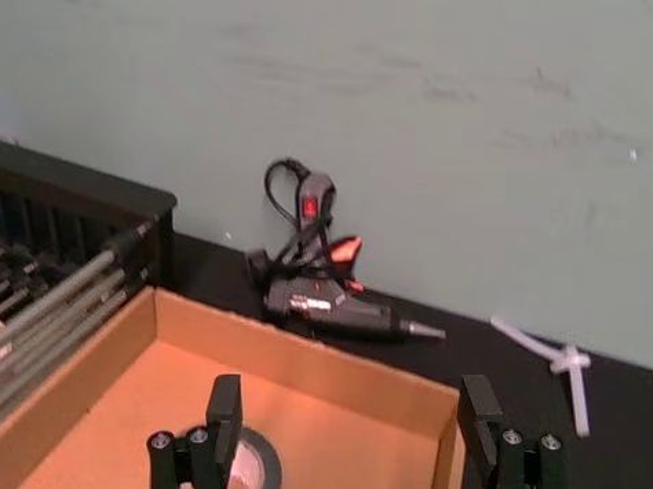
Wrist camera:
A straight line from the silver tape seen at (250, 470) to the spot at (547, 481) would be 6.4 in long.
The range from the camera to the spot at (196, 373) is 13.1 in.
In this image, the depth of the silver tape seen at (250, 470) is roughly 10.6 in.
